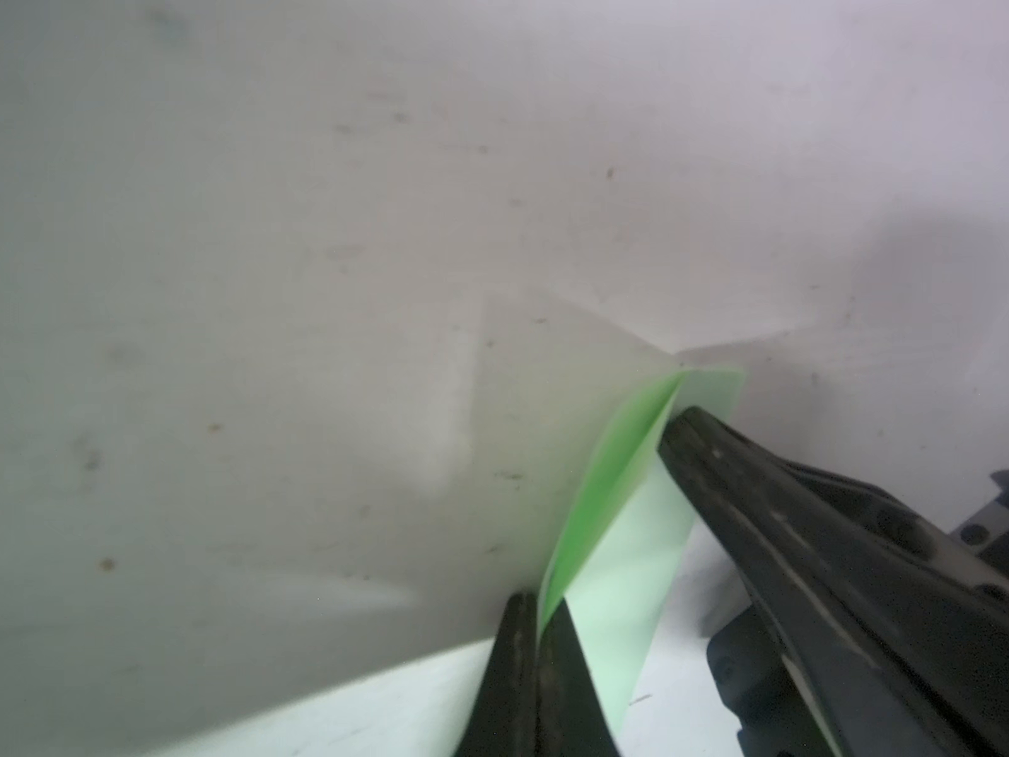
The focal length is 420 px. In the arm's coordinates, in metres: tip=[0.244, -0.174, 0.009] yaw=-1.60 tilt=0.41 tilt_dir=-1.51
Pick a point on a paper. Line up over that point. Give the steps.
Paper: pixel (625, 590)
Where the gripper would land: (535, 597)
Offset right in the picture: about 0.024 m
Offset up in the picture: about -0.008 m
Picture right, in the arm's axes = (cos(yaw), sin(yaw)) = (cos(-1.60), sin(-1.60)) = (-0.029, -1.000)
Picture up, in the arm's axes = (-sin(yaw), cos(yaw)) = (1.000, -0.029)
Move = offset right * picture right + offset up * picture up = 0.024 * (-0.029, -1.000) + (-0.008) * (1.000, -0.029) = (-0.009, -0.024) m
New position = tip + move = (0.244, -0.174) + (-0.009, -0.024) = (0.235, -0.198) m
Length of the move = sqrt((-0.009)^2 + (-0.024)^2) = 0.026 m
Lined up already (within 0.02 m)? 0.026 >= 0.02, so no
